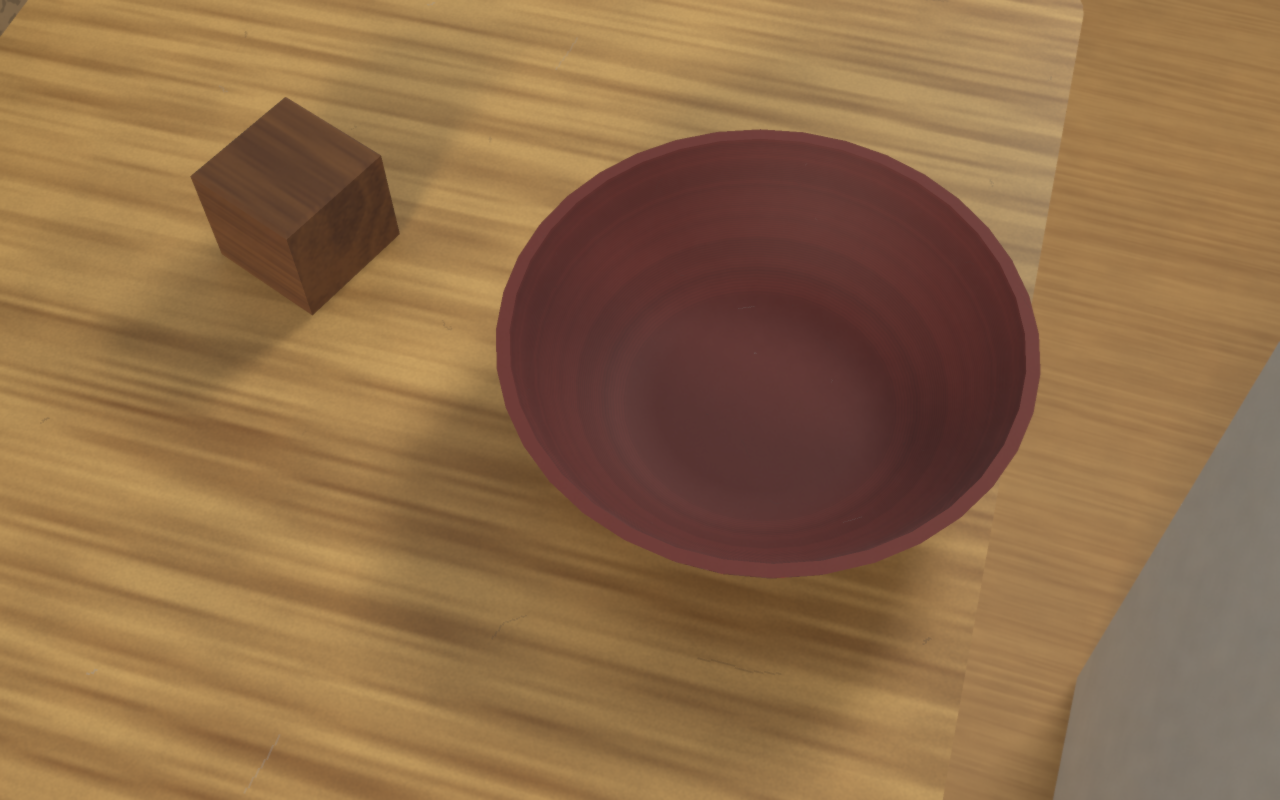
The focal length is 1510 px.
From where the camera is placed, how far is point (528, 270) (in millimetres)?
336

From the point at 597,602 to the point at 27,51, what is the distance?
23.4 centimetres

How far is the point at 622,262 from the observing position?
35.7 centimetres

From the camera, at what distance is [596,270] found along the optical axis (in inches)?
13.90

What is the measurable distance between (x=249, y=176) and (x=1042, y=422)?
1.017m

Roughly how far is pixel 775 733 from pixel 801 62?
0.192 meters

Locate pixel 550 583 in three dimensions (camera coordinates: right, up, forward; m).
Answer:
(-0.020, -0.040, 0.329)

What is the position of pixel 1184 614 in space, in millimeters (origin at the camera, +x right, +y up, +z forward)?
(295, -116, 814)

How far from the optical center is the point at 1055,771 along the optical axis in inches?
43.66

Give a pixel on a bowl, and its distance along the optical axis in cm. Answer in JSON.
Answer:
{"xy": [768, 353], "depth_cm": 35.6}

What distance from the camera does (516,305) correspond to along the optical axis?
33.1 cm

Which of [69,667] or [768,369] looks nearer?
[69,667]

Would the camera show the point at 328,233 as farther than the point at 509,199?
No

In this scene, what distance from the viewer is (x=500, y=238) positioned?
381 mm

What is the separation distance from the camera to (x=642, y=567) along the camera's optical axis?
331 mm

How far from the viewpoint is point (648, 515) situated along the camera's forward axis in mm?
323

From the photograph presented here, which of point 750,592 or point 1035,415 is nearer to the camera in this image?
point 750,592

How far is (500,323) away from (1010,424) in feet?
0.363
